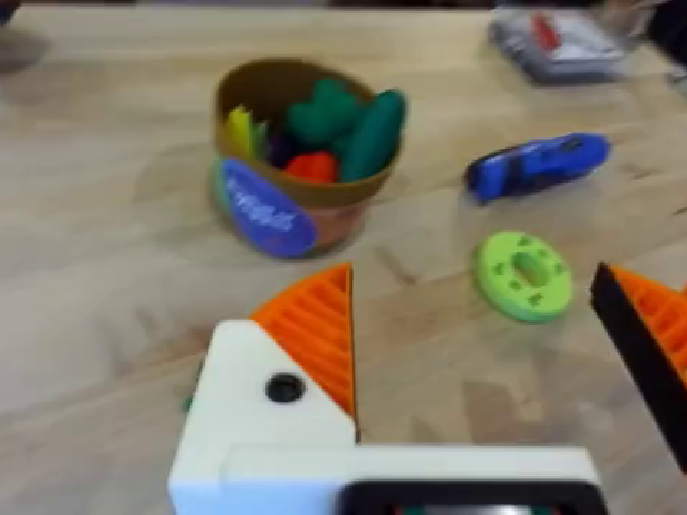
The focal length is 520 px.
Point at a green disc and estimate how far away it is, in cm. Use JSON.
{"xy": [523, 273], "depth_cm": 48.4}
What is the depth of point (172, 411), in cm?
32.1
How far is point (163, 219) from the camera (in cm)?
40.3
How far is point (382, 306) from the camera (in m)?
0.416
